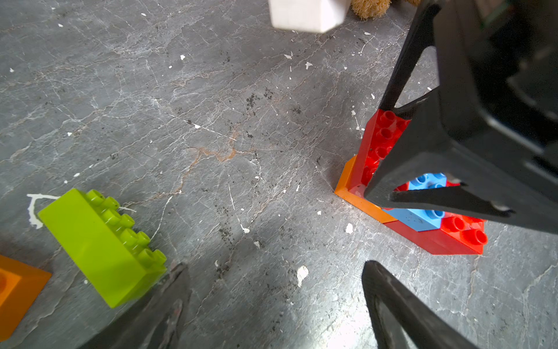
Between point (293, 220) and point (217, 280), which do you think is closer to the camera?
point (217, 280)

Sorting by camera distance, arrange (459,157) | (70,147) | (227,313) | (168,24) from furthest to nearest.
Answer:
(168,24)
(70,147)
(227,313)
(459,157)

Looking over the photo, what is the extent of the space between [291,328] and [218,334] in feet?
0.153

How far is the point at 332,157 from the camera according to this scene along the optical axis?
0.605 feet

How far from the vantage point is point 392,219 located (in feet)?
0.512

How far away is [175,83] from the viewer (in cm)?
18.7

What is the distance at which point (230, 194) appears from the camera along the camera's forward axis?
0.513ft

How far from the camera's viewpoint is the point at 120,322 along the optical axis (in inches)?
2.57

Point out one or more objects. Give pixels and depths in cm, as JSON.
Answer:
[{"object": "lime brick", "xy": [102, 245], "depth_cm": 10.5}]

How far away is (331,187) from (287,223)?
0.050 m

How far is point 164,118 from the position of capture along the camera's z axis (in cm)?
17.2

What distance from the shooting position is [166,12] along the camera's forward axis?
0.219 metres

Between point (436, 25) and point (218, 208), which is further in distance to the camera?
point (218, 208)

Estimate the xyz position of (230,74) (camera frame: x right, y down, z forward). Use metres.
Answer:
(-0.049, -0.088, 0.201)

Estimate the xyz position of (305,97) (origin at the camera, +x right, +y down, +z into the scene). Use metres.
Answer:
(0.028, -0.068, 0.207)

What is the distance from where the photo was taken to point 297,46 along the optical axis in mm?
234

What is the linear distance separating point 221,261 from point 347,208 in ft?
0.355

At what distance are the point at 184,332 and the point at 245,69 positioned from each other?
0.212 metres
